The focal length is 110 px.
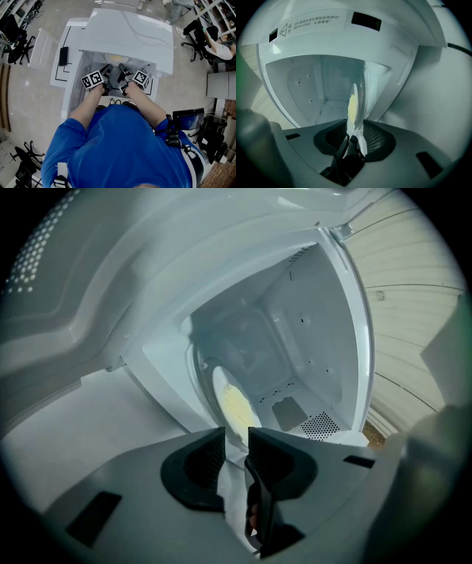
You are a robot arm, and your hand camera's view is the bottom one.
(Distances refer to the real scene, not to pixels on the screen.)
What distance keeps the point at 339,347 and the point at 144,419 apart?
263 mm

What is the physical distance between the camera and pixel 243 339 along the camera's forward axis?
1.055 feet

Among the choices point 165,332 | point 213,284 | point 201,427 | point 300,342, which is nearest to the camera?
point 213,284

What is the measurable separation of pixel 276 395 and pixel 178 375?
31.5 cm

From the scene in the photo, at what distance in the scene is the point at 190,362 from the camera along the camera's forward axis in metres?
0.135

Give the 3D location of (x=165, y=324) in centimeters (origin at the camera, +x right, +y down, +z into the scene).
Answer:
(-6.0, -4.2, 8.1)

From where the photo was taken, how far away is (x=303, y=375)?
29.9cm

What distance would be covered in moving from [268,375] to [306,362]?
13.9 centimetres

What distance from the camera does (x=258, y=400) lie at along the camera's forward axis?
0.379 metres

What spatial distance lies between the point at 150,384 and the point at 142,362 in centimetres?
2.2

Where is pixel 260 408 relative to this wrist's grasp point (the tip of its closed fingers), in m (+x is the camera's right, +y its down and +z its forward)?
(0.068, 0.056, 0.232)

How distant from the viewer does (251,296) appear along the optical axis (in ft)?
0.665

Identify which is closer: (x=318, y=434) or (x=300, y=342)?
(x=318, y=434)

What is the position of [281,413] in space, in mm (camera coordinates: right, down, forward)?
(122, 105, 280)

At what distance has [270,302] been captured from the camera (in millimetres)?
219

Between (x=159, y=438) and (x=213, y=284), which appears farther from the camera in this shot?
(x=159, y=438)

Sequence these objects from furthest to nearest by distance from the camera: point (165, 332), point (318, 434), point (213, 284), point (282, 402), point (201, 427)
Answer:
point (282, 402)
point (318, 434)
point (201, 427)
point (165, 332)
point (213, 284)

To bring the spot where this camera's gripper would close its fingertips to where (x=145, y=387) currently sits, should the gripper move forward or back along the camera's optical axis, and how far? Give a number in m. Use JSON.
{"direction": "back", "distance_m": 0.022}

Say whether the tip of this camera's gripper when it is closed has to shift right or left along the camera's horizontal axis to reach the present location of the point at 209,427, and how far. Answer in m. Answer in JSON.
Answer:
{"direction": "left", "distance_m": 0.038}

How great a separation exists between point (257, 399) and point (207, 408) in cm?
28.8

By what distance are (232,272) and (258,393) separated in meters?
0.366

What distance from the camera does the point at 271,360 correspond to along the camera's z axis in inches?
13.68

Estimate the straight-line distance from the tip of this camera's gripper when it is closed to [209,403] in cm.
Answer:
4.5

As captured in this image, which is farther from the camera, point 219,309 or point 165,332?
point 219,309

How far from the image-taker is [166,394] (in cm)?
9.4

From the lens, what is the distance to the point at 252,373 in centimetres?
36.2

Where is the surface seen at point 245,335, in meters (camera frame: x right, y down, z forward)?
(0.029, -0.117, 0.316)
